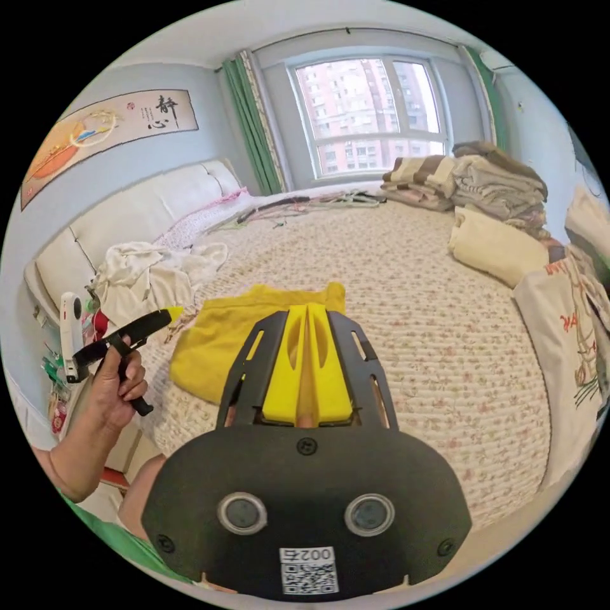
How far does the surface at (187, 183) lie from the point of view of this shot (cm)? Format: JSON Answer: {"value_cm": 114.7}
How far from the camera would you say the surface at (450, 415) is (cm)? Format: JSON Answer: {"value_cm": 14.7}
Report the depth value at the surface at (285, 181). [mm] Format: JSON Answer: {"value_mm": 2022}
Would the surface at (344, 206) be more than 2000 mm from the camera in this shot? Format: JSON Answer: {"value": false}
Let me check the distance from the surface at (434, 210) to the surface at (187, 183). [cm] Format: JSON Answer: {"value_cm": 185.9}
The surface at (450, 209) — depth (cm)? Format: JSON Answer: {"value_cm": 58.9}
